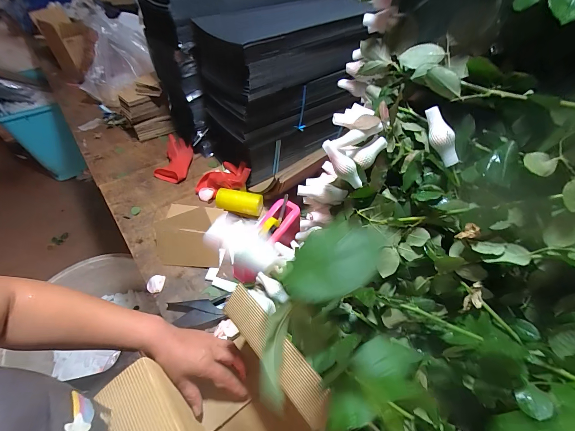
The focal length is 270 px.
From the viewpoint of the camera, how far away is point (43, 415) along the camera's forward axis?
20.3 cm

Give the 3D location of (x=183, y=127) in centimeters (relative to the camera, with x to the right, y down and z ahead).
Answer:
(-43.0, -36.3, 110.0)

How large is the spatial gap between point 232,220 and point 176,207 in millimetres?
172

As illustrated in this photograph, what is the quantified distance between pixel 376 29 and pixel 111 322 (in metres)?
0.654

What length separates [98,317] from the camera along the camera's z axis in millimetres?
388

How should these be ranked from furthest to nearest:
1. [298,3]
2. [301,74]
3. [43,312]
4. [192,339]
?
[298,3], [301,74], [192,339], [43,312]

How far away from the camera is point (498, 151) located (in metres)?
0.329

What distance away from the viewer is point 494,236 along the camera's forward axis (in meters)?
0.336

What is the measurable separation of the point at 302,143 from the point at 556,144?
2.067 feet

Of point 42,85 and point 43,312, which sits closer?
point 43,312

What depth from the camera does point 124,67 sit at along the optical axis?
1.127 m

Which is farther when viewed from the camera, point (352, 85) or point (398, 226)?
point (352, 85)

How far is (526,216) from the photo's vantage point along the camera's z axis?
12.44 inches

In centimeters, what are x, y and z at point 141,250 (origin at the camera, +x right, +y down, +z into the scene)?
(-37.2, 9.0, 67.8)

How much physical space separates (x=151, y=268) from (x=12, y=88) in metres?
2.226

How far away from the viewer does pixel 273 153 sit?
0.796 m

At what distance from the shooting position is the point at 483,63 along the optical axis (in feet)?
1.056

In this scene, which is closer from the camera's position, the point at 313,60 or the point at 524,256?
the point at 524,256

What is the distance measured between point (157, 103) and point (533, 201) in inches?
41.32

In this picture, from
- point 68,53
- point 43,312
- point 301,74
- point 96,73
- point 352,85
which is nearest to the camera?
point 43,312

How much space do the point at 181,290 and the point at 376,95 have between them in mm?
567

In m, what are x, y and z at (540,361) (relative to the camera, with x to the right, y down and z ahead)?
(0.299, 0.172, 0.313)

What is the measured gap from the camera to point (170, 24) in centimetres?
65.9
